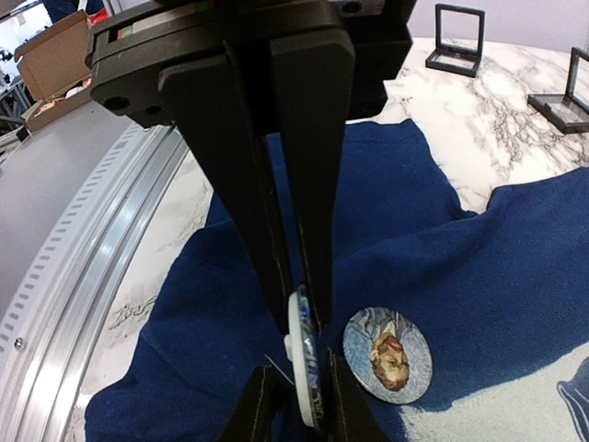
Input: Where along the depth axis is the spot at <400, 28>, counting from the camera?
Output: 3.3 in
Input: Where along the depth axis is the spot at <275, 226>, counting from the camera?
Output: 3.2 in
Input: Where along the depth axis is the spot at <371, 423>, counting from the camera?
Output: 2.3 in
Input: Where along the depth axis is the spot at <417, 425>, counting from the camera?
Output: 4.3 in
